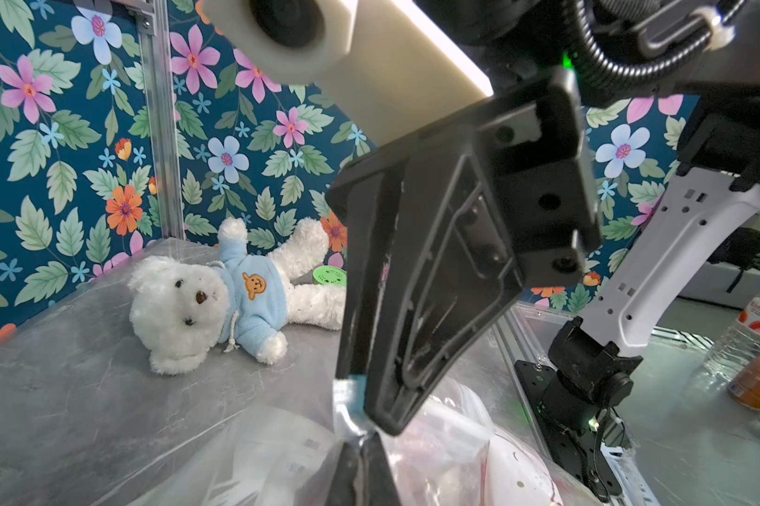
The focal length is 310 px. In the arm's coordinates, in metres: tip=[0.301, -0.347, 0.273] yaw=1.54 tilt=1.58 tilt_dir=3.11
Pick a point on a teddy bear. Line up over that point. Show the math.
Teddy bear: pixel (232, 301)
Spot straight below the gripper: (368, 445)
Offset right in the picture ≈ -0.160 m
Offset up in the picture ≈ 0.300 m
Picture right, in the arm's axes = (cos(yaw), sin(yaw)) = (cos(1.54), sin(1.54)) = (0.031, 1.000)
Picture up, in the arm's axes = (-sin(yaw), cos(yaw)) = (-1.000, 0.031)
Move = offset right * picture right + offset up * picture up = -0.160 * (0.031, 1.000) + 0.300 * (-1.000, 0.031) = (-0.305, -0.151) m
Goal = tip + move = (0.301, -0.347) + (-0.305, -0.151) = (-0.004, -0.498) m
Distance to move = sqrt((-0.305)^2 + (-0.151)^2) = 0.340 m
Already lined up (within 0.02 m)? 0.340 >= 0.02, so no
